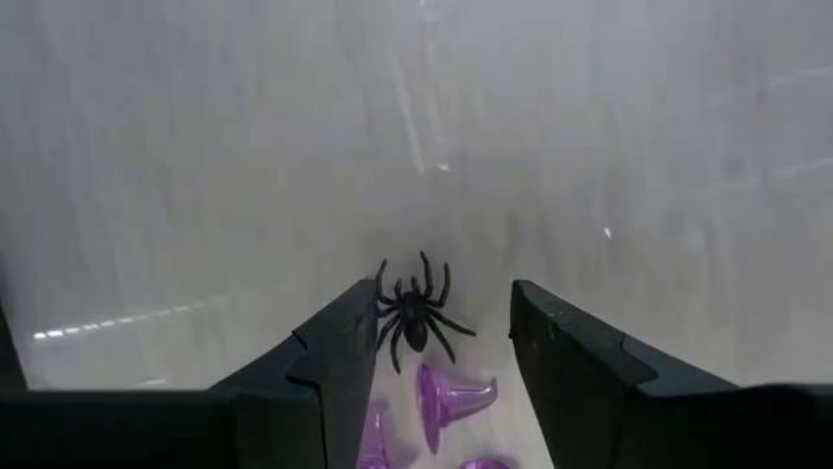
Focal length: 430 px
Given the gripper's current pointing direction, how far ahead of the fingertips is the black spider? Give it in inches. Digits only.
0.3

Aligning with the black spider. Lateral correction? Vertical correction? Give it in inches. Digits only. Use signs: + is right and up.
[-0.4, -0.2]

